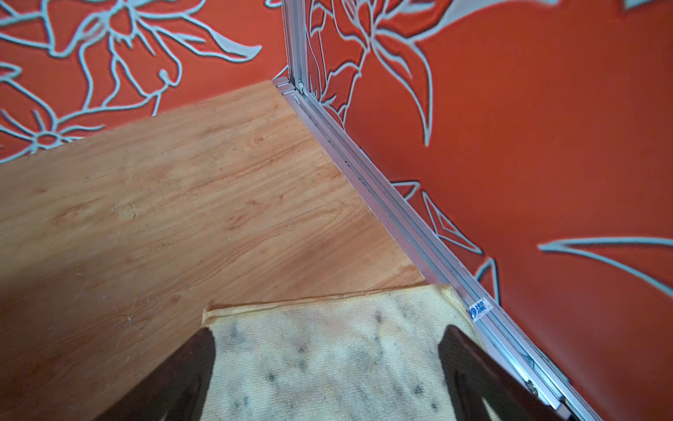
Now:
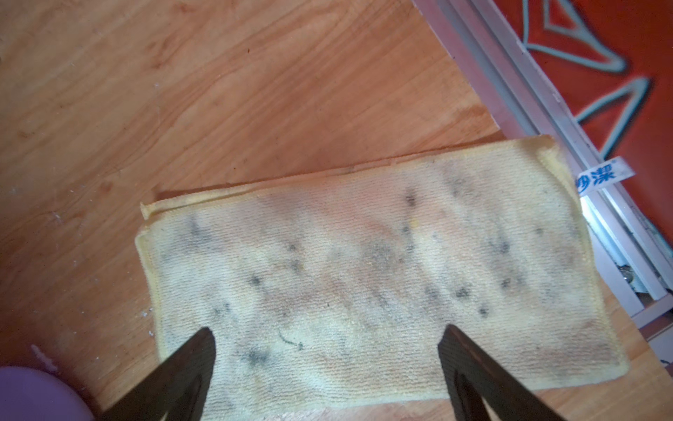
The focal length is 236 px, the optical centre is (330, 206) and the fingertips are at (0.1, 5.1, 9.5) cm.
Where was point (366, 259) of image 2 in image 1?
[351, 361]
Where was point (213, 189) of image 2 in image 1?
[251, 304]
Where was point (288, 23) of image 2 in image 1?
[309, 215]
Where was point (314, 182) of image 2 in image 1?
[319, 303]
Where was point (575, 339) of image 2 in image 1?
out of view
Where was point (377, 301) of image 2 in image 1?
[360, 395]
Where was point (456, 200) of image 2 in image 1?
[406, 320]
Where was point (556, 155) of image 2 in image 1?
[450, 293]
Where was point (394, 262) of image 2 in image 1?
[370, 363]
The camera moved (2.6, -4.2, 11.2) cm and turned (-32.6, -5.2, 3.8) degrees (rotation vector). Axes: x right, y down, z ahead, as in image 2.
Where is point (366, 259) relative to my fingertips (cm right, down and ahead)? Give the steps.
In image 1: (351, 361)
Lens distortion: small, but non-square pixels can throw off triangulation
Depth by eye ≈ 16.6 cm
Right of the camera ≈ 2.5 cm
Down from the camera ≈ 3.5 cm
Offset = (right, down, depth) - fingertips = (2.5, 3.5, 16.6) - (0.1, 5.1, 9.5) = (2.4, -1.6, 7.1) cm
If I closed now, would that point be between the fingertips? no
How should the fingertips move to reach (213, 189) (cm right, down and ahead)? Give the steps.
In image 1: (251, 304)
Lens distortion: small
With the camera's turn undone = (251, 304) rotated by (32.6, 5.2, -3.8) degrees = (281, 167)
Disparity in x = 281 - 213 = 68 px
Pixels from centre = 281 - 330 = -49 px
Depth = (focal length * move right - pixels from centre * move ahead) / disparity = (236 * 2.6 - (-49) * 11.2) / 68 = (613.6 - (-548.8)) / 68 = 1162.4 / 68 = 17.1 cm
Right of the camera = (x - centre x) * depth / focal length = (213 - 330) * 17.1 / 236 = -8.5 cm
Down from the camera = (y - centre y) * depth / focal length = (189 - 206) * 17.1 / 236 = -1.2 cm
Offset = (right, down, depth) - fingertips = (-8.5, -1.2, 17.1) - (0.1, 5.1, 9.5) = (-8.6, -6.3, 7.6) cm
If I closed now, would that point be between the fingertips? no
